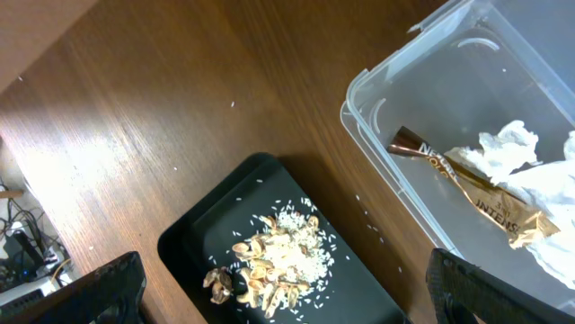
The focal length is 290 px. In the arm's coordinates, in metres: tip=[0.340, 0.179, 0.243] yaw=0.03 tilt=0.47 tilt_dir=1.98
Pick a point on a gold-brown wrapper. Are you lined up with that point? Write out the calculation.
Gold-brown wrapper: at (524, 221)
Going straight down, the gripper lands at: (327, 187)
Error right in the picture ~ 0.187 m
Error up in the picture ~ -0.024 m
Picture right, in the arm's axes = (cos(yaw), sin(yaw)) = (cos(0.03), sin(0.03)) = (1.000, 0.030)
Picture up, in the arm's axes = (-sin(yaw), cos(yaw)) = (-0.030, 1.000)
Move = error right * picture right + error up * picture up = 0.187 * (1.000, 0.030) + (-0.024) * (-0.030, 1.000) = (0.188, -0.018) m
New position = tip + move = (0.340, 0.179) + (0.188, -0.018) = (0.528, 0.161) m
Distance to move = sqrt(0.188**2 + (-0.018)**2) = 0.189 m
Lined up (within 0.02 m)? 0.189 >= 0.02, so no
